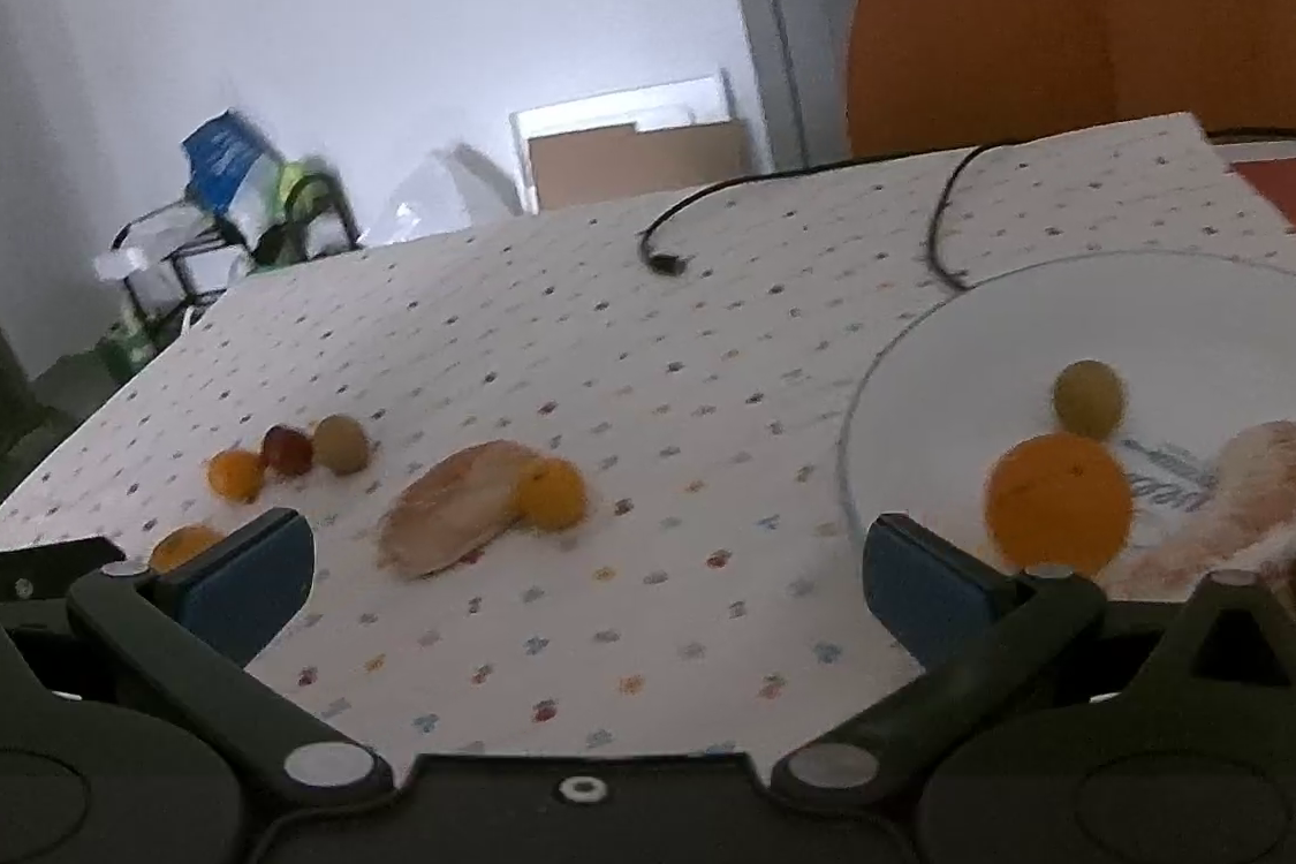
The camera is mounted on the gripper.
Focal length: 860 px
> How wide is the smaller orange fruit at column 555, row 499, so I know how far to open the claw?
approximately 26 mm
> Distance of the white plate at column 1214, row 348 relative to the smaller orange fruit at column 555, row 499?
approximately 249 mm
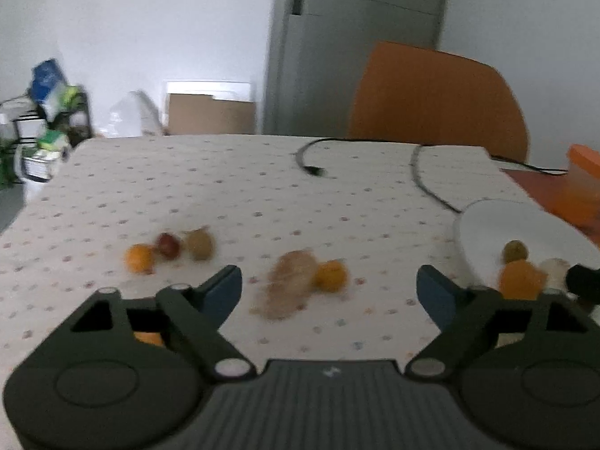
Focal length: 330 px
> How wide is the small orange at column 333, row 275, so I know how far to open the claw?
approximately 26 mm
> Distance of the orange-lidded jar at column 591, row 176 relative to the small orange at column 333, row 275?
approximately 416 mm
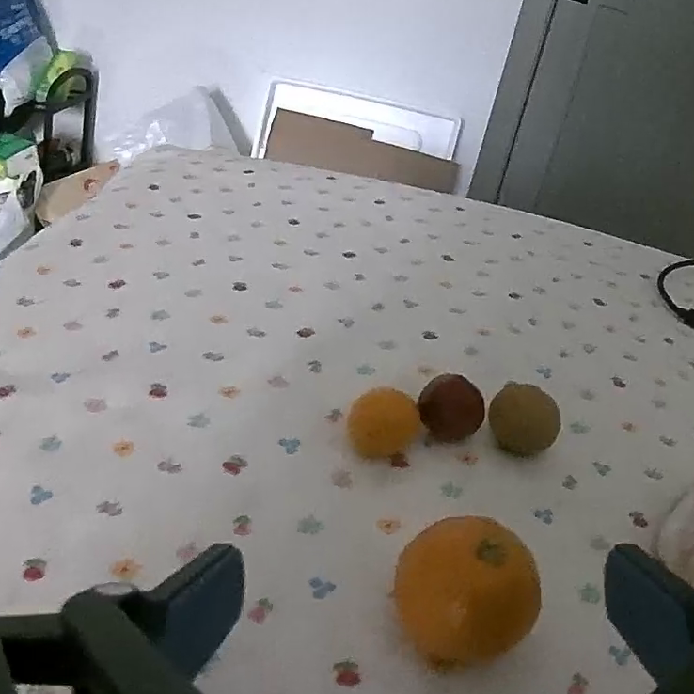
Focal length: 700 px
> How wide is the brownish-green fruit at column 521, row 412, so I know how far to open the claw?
approximately 27 mm
